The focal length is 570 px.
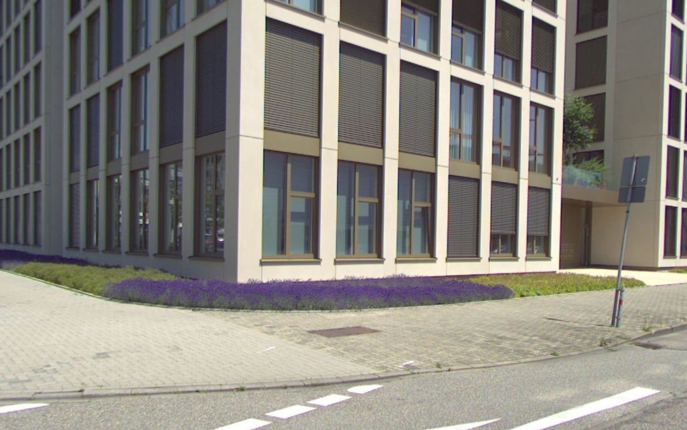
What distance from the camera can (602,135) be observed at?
37.4m

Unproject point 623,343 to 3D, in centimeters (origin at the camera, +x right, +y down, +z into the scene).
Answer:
(499, 222, 1020)

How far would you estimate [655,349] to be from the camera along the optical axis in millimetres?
9848

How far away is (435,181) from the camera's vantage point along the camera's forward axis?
20921 millimetres

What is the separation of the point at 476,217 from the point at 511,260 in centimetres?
278

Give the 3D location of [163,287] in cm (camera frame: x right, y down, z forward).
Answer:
(-395, 152, 1231)

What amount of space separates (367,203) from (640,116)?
79.9 feet

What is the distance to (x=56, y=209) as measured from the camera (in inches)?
1234

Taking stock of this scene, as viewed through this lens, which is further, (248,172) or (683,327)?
(248,172)

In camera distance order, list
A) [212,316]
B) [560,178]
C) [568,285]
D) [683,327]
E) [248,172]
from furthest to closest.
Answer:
[560,178] > [568,285] > [248,172] > [683,327] > [212,316]

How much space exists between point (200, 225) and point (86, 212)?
1081 centimetres

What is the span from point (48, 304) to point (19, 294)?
2.35 meters

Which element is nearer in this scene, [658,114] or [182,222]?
[182,222]

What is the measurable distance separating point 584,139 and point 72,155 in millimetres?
29485

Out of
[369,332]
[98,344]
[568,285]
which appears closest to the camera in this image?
[98,344]

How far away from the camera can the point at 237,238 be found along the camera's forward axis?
603 inches

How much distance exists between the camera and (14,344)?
26.3 feet

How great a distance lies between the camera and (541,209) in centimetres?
2563

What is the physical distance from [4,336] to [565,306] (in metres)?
12.4

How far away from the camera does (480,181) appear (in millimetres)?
22634

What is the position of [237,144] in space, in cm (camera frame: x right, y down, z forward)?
(-284, -180, 1546)

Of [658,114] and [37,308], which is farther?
[658,114]

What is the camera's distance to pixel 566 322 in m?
12.1
